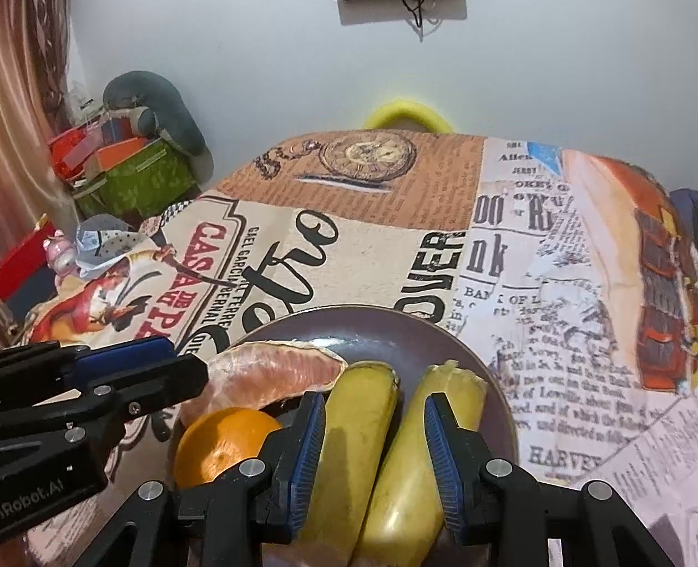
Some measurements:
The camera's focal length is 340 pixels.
(1) which one is more distant pixel (151, 201) or pixel (160, 551)
[A] pixel (151, 201)
[B] pixel (160, 551)
Solution: A
(2) which one is more distant pixel (510, 200) or pixel (319, 424)
[A] pixel (510, 200)
[B] pixel (319, 424)
Solution: A
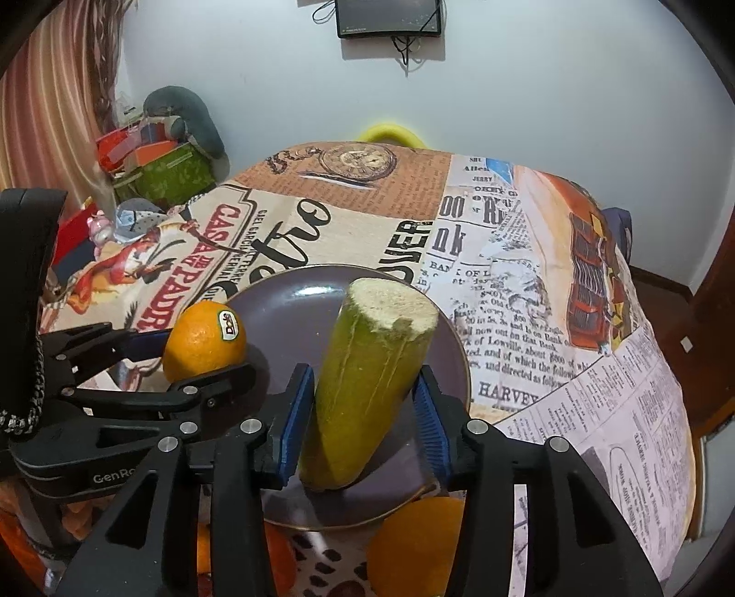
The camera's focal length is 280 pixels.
(3) which one is more distant pixel (502, 231) or pixel (482, 469)
[A] pixel (482, 469)
[B] pixel (502, 231)
Solution: B
(4) which one is more distant pixel (532, 180) or pixel (467, 444)
[A] pixel (467, 444)
[B] pixel (532, 180)
Solution: B
